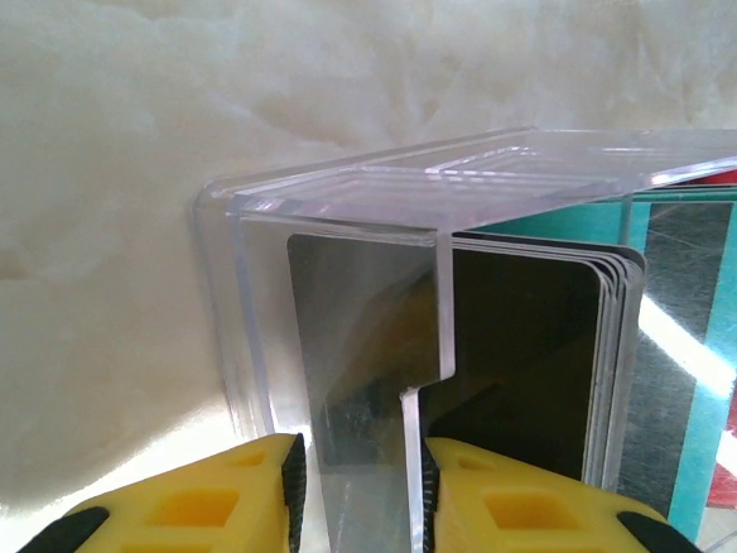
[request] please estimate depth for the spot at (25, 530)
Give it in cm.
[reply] about 8.5 cm
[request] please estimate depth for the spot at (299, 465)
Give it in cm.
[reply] about 8.9 cm
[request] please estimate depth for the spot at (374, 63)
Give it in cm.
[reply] about 10.4 cm
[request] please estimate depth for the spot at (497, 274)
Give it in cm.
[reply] about 7.2 cm
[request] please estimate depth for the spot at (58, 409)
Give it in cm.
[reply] about 8.4 cm
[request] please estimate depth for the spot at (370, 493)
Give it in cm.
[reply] about 8.7 cm
